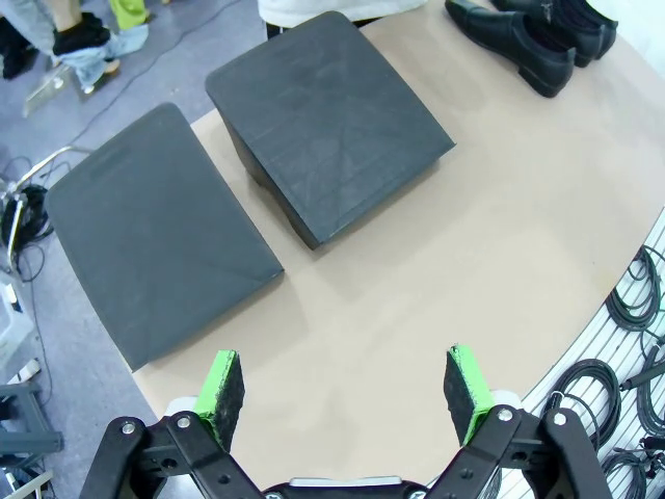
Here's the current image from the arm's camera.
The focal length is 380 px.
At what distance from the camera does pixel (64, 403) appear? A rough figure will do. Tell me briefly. Looks like 122 cm.
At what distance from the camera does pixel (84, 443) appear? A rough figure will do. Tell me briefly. Looks like 118 cm.
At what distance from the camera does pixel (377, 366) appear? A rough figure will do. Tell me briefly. Looks like 43 cm.
